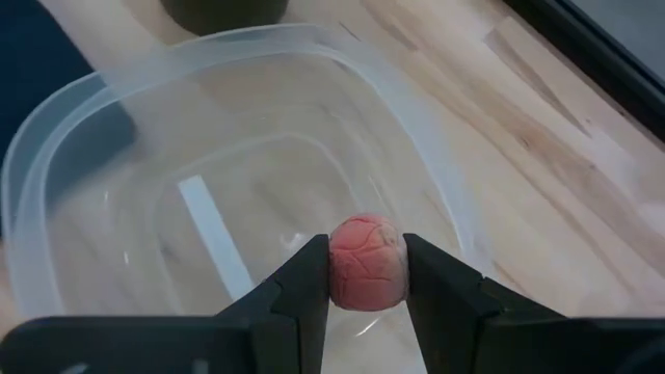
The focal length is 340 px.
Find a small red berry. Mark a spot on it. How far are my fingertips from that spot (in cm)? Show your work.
Where the fingertips would meet: at (366, 247), depth ~ 10.9 cm
Small red berry: at (366, 263), depth ~ 9.2 cm
Forward = object depth - fingertip depth = 9.2 - 10.9 = -1.7 cm
Right of the fingertips ~ -0.2 cm
Down from the fingertips ~ 0.2 cm
Distance = sqrt(forward**2 + right**2 + down**2) = sqrt((-1.7)**2 + (-0.2)**2 + 0.2**2) = 1.7 cm
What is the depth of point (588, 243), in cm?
21.8
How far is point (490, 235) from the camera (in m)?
0.206
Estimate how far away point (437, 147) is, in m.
0.218
